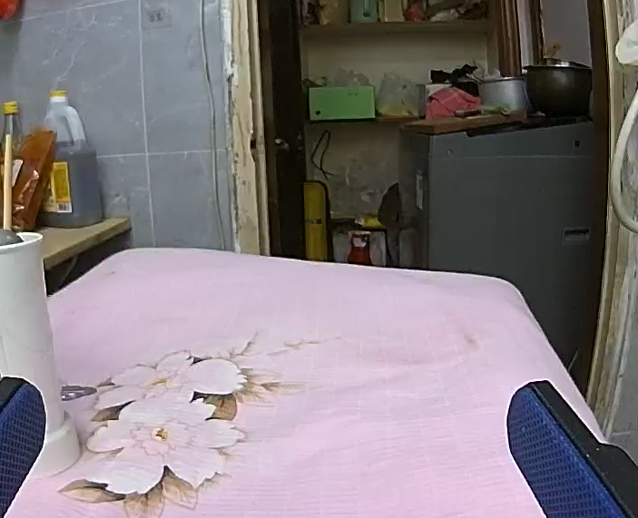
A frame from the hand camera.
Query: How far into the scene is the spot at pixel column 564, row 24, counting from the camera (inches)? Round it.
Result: About 60 in.
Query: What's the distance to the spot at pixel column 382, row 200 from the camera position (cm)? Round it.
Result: About 200 cm.
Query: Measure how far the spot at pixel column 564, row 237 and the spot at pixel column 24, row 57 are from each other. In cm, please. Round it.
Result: About 131 cm.
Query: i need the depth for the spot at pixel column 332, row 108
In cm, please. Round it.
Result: About 202 cm.
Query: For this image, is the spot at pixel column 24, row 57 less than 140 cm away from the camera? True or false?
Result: True.
